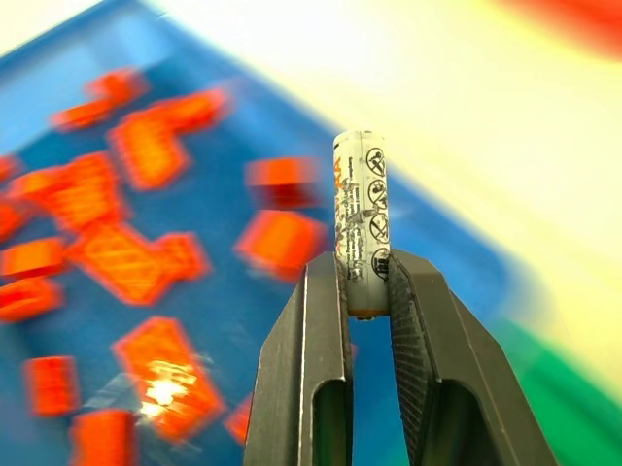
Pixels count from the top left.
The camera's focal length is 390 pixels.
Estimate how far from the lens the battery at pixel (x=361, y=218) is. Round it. Around 10 cm.
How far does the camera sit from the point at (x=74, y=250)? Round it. The camera is 23 cm from the point at (x=74, y=250).
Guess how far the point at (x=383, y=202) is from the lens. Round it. Depth: 10 cm.
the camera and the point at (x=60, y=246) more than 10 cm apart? yes
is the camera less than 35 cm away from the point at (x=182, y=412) yes
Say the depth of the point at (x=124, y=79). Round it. 29 cm, roughly.
